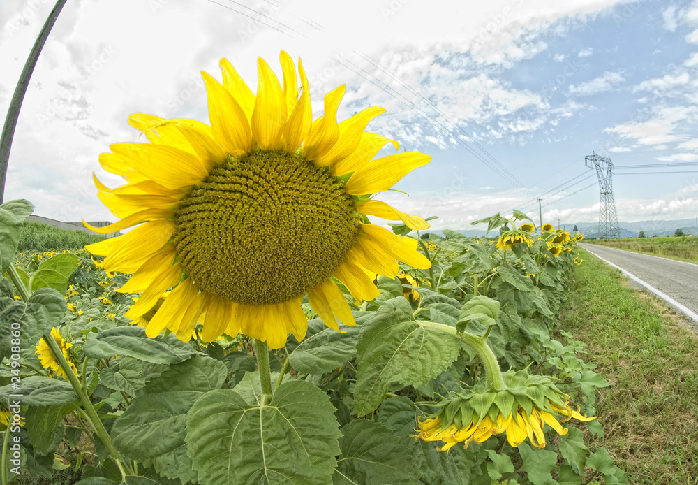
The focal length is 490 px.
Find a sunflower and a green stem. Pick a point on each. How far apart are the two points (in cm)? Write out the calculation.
Sunflower: at (255, 211), depth ≈ 43.2 cm
Green stem: at (82, 397), depth ≈ 57.9 cm
Difference across the image ≈ 31.5 cm
Depth difference = 57.9 − 43.2 = 14.7 cm
Distance = √(difference across the image² + depth difference²) = √(31.5² + 14.7²) = 34.8 cm
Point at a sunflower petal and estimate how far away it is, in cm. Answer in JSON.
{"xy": [299, 117], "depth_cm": 43.8}
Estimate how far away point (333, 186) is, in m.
0.473
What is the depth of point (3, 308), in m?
0.496
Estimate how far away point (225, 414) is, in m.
0.461
